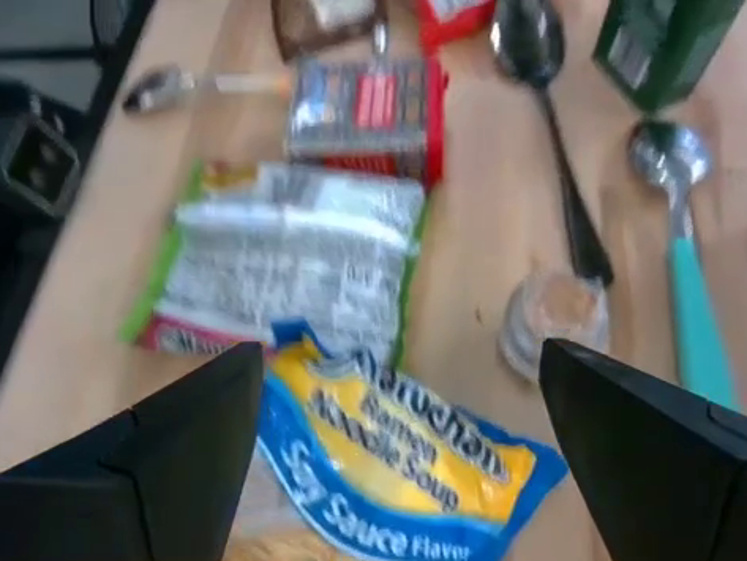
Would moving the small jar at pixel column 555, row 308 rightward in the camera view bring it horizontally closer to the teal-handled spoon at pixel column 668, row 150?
yes

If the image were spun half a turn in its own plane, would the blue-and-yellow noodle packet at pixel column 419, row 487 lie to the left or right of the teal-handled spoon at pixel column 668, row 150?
right

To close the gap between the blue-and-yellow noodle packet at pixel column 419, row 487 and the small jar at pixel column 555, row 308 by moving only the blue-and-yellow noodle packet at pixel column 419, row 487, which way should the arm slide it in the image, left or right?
right

